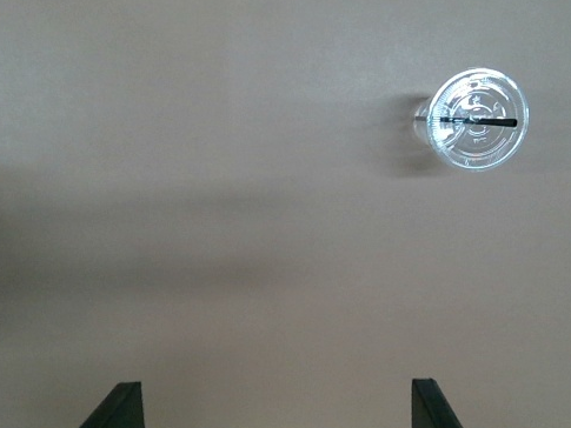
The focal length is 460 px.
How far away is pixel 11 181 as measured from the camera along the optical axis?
24.09 inches

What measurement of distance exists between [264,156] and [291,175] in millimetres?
42

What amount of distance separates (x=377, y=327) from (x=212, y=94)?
380 mm

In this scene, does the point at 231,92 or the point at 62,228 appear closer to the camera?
the point at 231,92

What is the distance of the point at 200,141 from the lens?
589 mm

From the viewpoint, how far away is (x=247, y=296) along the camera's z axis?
0.627 meters

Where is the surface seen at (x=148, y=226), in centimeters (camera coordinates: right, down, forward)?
(-18.1, 1.7, 61.5)

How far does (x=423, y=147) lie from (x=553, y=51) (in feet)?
0.640

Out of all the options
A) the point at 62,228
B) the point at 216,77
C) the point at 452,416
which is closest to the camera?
the point at 452,416

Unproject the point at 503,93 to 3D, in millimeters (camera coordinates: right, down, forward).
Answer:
(213, -118, 435)

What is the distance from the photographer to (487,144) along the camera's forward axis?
443 millimetres

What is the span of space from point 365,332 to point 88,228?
40.1 cm

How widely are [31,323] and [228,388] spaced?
0.960ft

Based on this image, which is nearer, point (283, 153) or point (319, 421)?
point (283, 153)

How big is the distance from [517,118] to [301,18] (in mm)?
278

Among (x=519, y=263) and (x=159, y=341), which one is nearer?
(x=519, y=263)

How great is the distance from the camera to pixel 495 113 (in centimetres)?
43.7

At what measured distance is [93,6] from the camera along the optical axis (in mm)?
564

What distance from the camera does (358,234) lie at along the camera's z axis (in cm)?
60.2

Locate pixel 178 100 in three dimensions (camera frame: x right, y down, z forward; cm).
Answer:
(-13.4, -14.2, 58.0)

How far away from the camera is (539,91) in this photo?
0.554 meters

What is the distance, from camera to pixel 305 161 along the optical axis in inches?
23.10

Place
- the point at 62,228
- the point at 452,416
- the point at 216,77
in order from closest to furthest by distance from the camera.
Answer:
the point at 452,416 < the point at 216,77 < the point at 62,228
